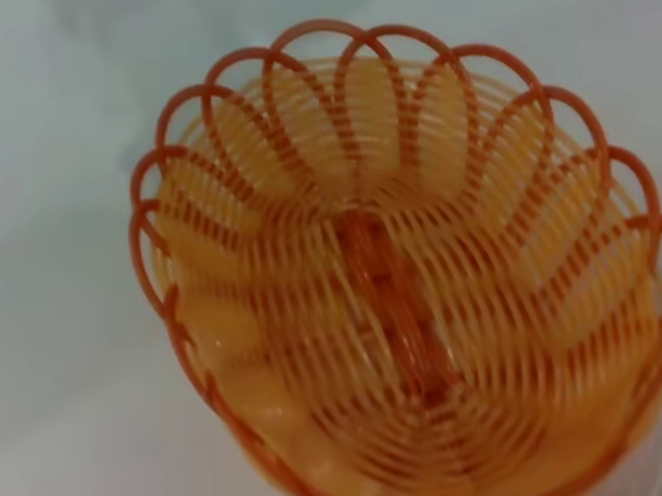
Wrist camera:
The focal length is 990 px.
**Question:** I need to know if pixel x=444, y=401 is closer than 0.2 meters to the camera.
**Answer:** no

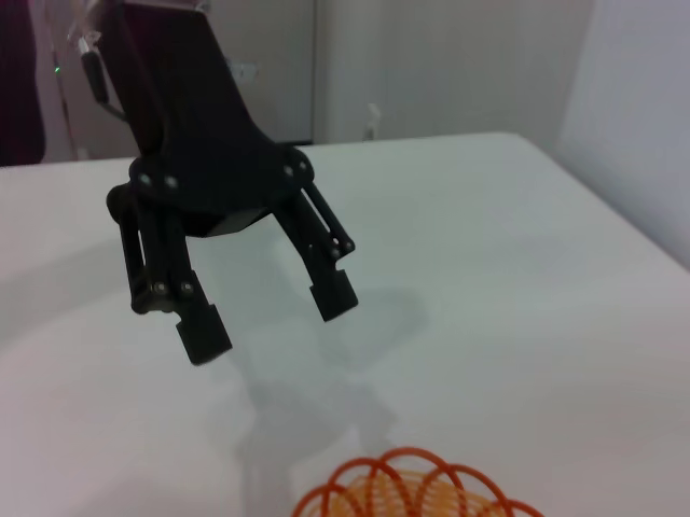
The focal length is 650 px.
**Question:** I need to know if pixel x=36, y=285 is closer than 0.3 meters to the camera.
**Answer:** no

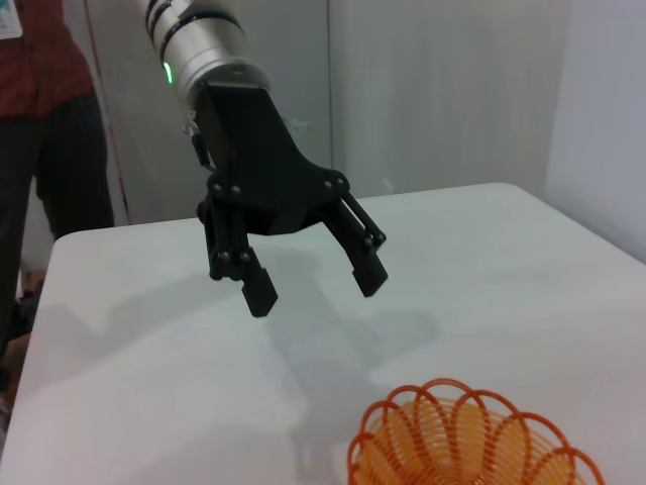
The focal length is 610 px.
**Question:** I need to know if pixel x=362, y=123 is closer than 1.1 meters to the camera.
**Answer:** no

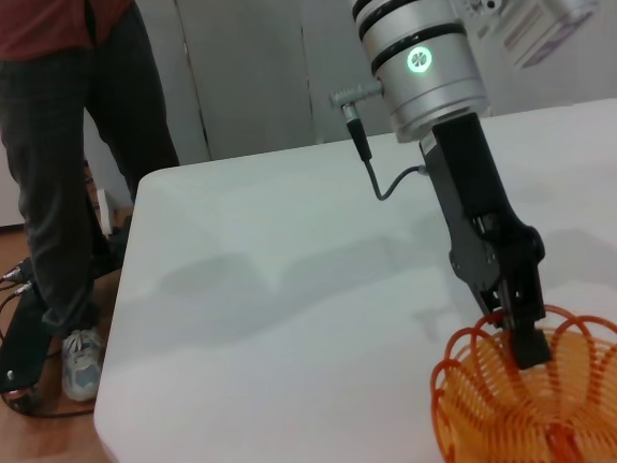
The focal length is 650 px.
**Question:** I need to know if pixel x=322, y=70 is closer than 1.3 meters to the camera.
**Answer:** no

